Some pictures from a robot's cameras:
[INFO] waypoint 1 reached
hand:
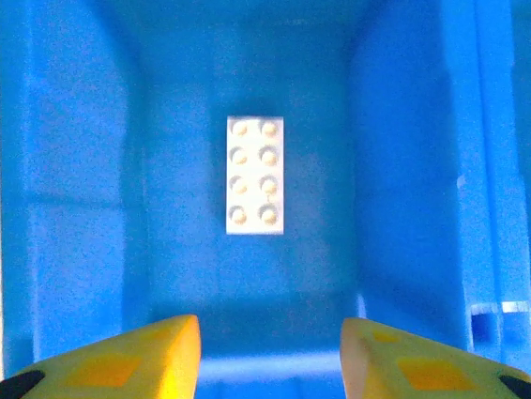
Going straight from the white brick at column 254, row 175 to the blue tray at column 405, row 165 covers 80 mm.
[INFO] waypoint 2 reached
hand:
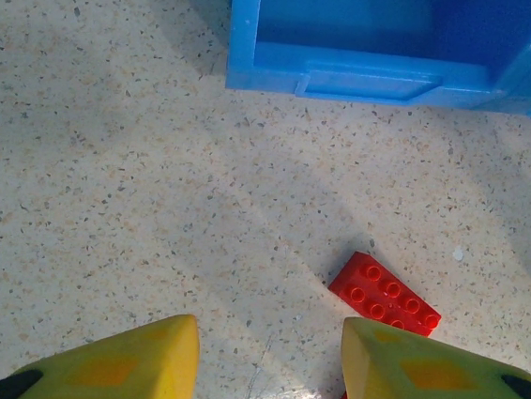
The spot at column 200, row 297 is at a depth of 223 mm.
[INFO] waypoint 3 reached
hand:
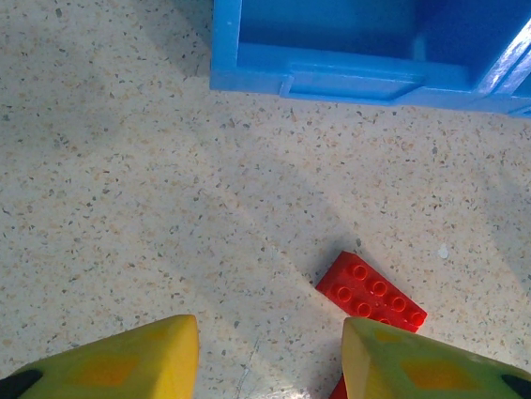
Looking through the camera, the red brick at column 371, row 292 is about 221 mm away.
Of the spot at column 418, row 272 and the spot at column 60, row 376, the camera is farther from the spot at column 418, row 272.
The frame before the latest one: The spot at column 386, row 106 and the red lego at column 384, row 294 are 123 mm apart.
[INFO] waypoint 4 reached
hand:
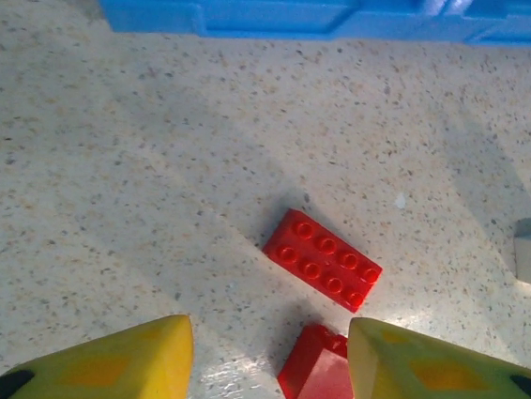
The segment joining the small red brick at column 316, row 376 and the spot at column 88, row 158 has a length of 170 mm.
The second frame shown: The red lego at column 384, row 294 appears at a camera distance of 220 mm.
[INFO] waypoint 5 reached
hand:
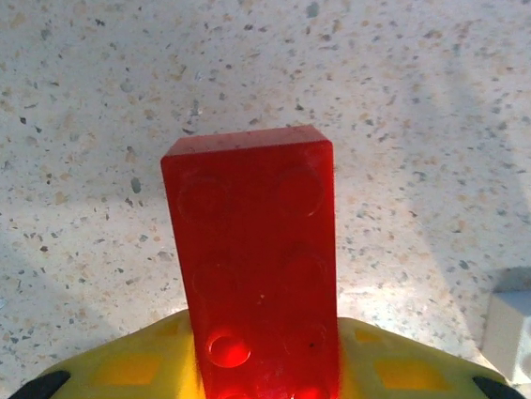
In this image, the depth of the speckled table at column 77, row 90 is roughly 120 mm.
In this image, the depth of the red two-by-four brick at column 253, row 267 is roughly 74 mm.
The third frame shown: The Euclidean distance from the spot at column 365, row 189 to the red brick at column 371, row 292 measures 67 mm.
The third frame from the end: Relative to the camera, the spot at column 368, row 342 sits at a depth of 73 mm.
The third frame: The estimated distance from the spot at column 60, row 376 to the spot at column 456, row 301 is 259 mm.
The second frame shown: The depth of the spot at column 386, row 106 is 246 mm.
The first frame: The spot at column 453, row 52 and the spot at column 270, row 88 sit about 122 mm from each other.
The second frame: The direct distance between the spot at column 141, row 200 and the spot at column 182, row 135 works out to 47 mm.
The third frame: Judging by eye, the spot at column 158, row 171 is 223 mm from the camera.
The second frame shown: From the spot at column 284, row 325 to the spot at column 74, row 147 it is 168 mm.
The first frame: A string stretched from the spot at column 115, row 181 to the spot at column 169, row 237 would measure 55 mm.
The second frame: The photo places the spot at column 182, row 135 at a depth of 225 mm.
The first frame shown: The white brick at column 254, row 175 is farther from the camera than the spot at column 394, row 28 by 41 mm.
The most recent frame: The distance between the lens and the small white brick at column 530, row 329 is 143 mm.
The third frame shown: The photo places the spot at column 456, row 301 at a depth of 253 mm.
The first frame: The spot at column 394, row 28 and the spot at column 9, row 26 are 146 mm apart.
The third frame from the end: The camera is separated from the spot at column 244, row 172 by 232 mm.
